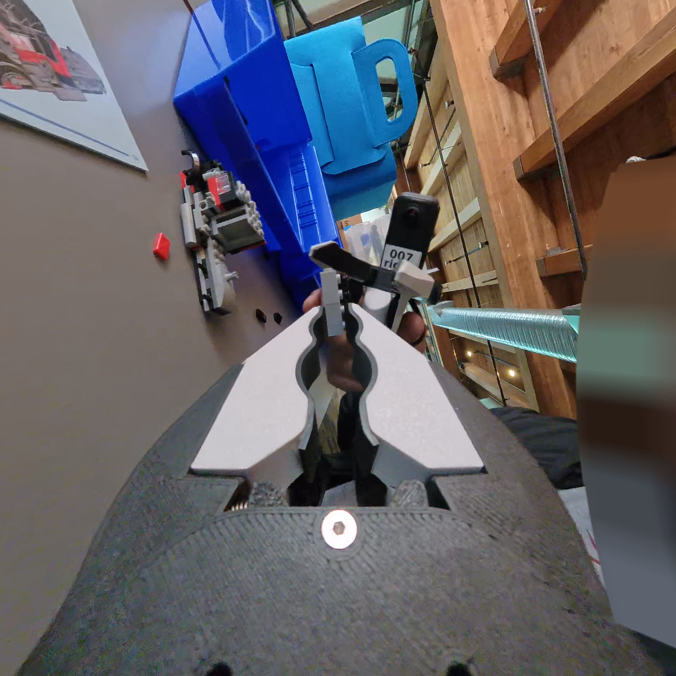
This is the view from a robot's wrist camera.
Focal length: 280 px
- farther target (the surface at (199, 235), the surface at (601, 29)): surface at (601, 29)
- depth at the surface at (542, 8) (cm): 230
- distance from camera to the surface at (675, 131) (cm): 205
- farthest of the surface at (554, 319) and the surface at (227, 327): surface at (554, 319)
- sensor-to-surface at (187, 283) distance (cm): 19
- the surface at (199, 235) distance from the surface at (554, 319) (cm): 308
